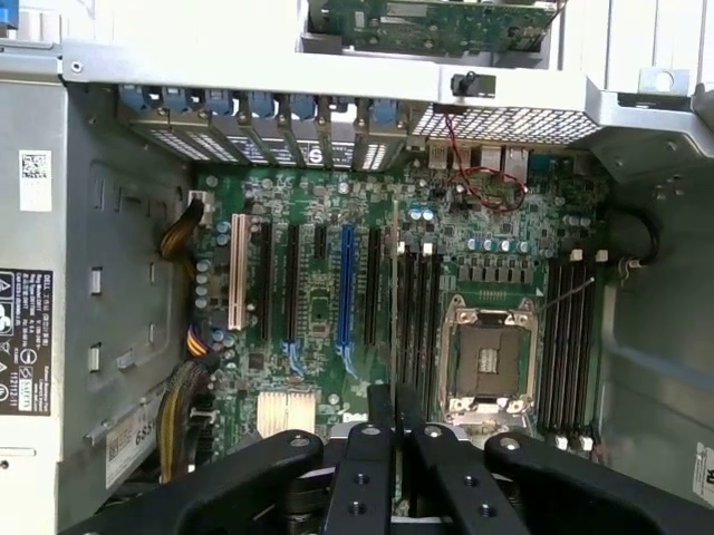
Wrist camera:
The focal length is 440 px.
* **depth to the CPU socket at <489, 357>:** 350 mm
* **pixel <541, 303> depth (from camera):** 350 mm
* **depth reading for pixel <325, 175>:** 337 mm
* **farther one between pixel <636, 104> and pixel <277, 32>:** pixel <277, 32>
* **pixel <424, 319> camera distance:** 344 mm
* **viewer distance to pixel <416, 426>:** 114 mm
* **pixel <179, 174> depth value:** 316 mm
